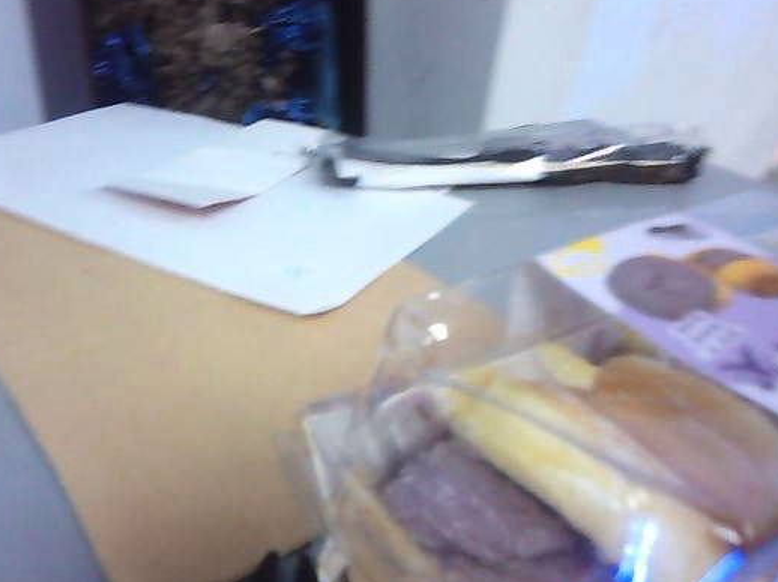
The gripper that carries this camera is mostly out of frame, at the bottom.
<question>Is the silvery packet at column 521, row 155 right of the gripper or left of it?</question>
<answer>right</answer>
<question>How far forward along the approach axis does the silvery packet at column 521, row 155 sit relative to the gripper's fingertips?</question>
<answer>11.1 in</answer>
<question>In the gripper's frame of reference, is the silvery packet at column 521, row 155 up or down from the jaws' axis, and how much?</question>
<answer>down by 1.2 in</answer>
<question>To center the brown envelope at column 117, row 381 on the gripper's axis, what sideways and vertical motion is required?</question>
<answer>left by 2.2 in / down by 1.3 in</answer>
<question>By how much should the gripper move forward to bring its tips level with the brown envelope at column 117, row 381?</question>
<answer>3.4 in</answer>
